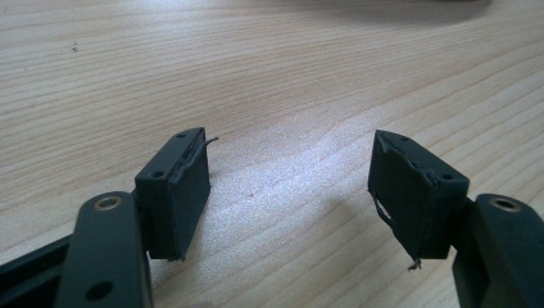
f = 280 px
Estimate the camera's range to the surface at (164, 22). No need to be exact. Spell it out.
six inches
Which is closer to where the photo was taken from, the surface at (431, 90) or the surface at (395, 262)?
the surface at (395, 262)
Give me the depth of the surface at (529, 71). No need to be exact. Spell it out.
seven inches
